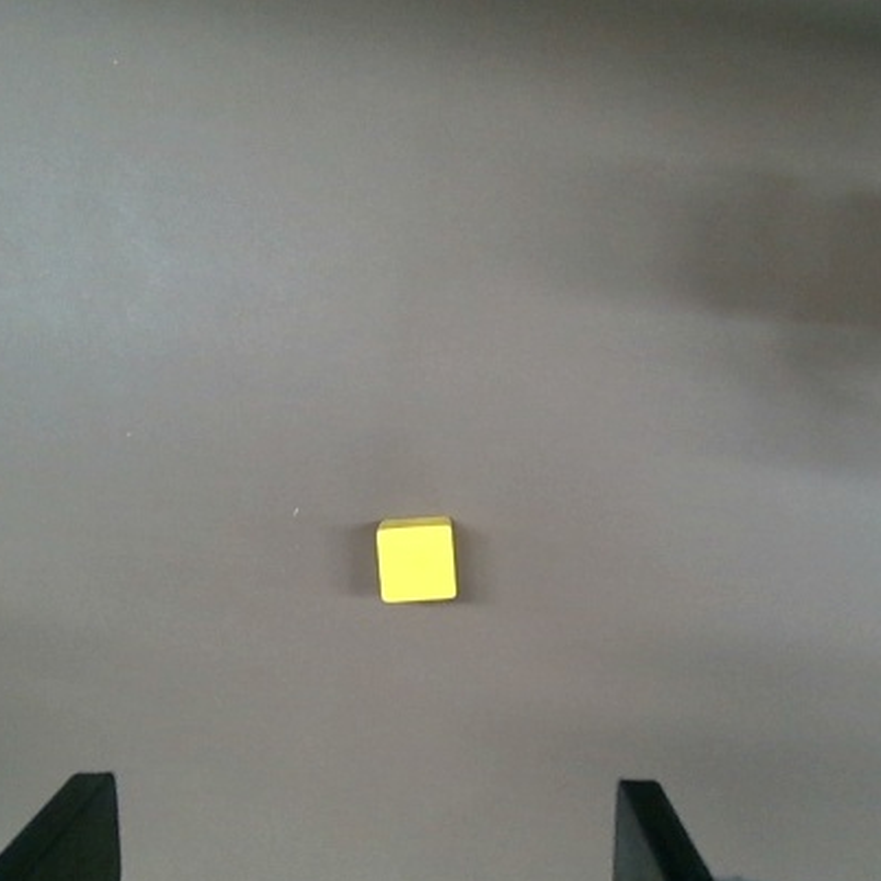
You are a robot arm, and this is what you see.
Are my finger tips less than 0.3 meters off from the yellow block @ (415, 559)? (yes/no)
no

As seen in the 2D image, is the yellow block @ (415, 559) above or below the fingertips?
above

